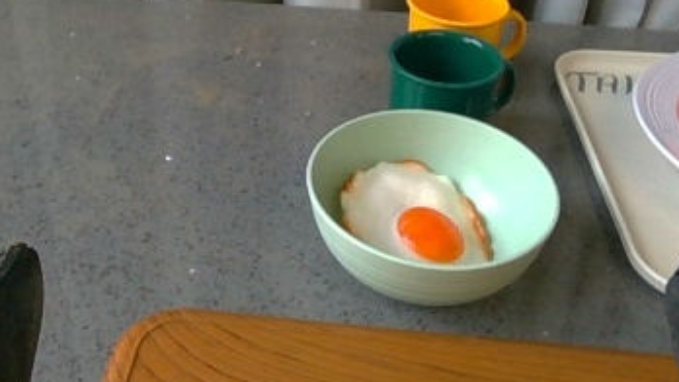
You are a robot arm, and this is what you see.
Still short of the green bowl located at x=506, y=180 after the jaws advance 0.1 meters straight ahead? yes
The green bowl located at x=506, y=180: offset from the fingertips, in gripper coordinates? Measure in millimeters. 119 millimeters right, 182 millimeters down, 279 millimeters forward
